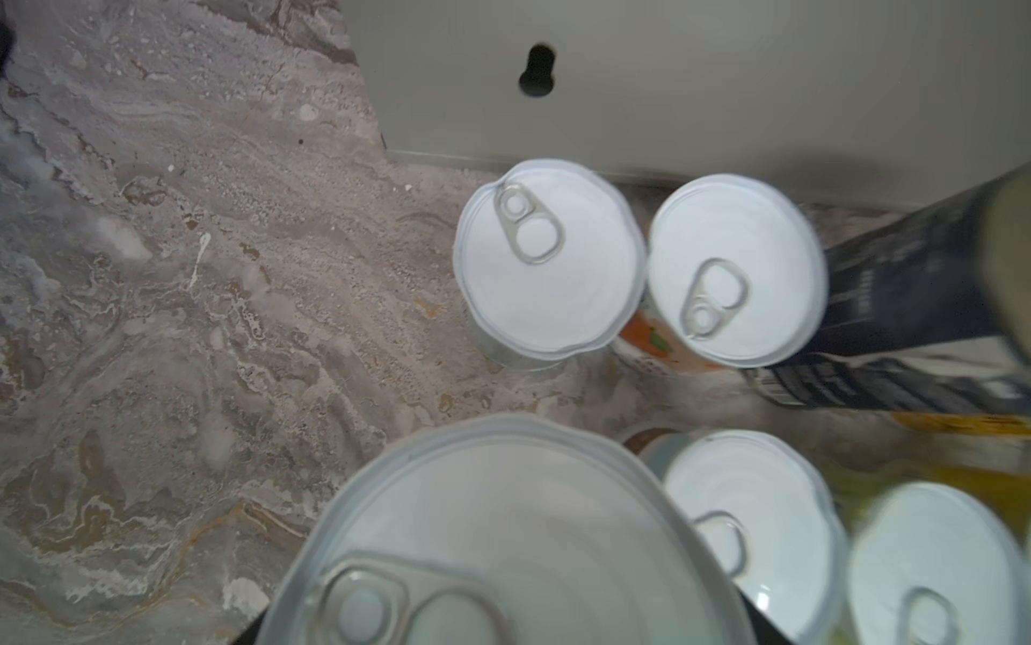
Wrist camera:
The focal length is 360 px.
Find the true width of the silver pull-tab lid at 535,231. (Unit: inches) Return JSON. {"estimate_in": 0.8}
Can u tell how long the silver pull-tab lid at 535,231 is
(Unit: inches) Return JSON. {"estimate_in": 1.3}
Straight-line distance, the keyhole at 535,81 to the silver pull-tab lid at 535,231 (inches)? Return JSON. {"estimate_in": 2.7}
